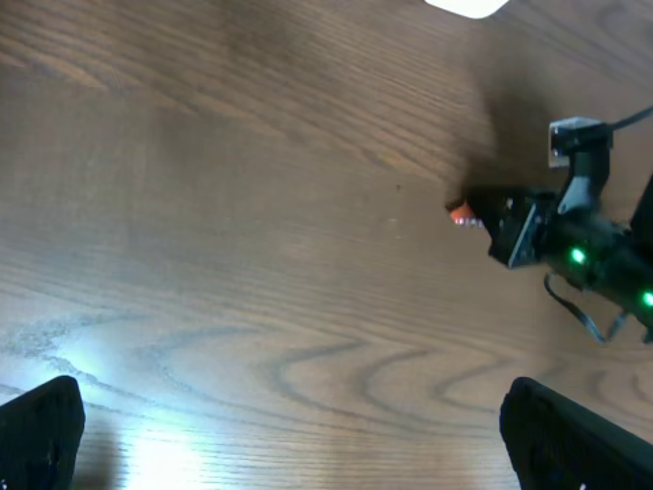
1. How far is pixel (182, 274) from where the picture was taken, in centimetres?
38.6 cm
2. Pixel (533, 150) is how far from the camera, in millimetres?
544 mm
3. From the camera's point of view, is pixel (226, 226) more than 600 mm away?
no
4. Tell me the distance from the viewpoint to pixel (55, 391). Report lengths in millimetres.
86 mm
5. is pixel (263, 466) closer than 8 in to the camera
no
